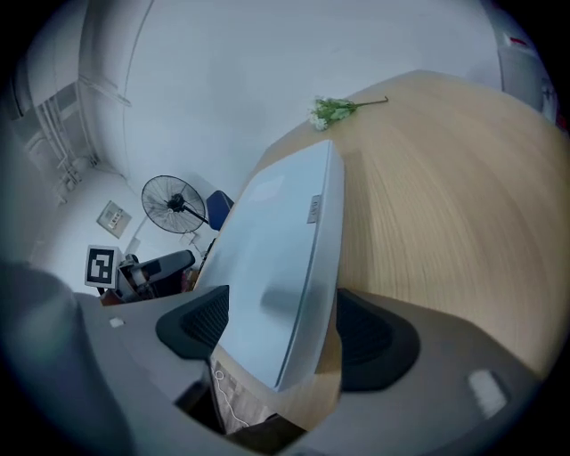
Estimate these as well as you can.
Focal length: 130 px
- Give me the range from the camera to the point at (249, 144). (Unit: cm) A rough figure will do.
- 83 centimetres
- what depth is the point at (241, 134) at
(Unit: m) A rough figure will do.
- 0.77 metres
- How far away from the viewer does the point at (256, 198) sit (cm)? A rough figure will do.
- 25 centimetres
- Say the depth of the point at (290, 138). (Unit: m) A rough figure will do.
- 0.58 metres
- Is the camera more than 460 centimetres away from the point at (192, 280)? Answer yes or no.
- no
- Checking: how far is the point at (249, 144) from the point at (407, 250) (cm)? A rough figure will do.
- 98 centimetres
